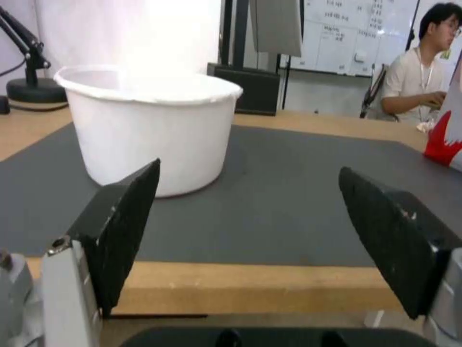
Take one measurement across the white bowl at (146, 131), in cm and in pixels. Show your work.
Physical span ≈ 18.3 cm
Endpoints: (75, 125), (228, 138)
Span in the image = √((228 - 75)² + (138 - 125)²) = 154 px
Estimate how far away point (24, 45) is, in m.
0.558
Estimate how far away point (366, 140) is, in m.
0.613
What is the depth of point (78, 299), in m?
0.063
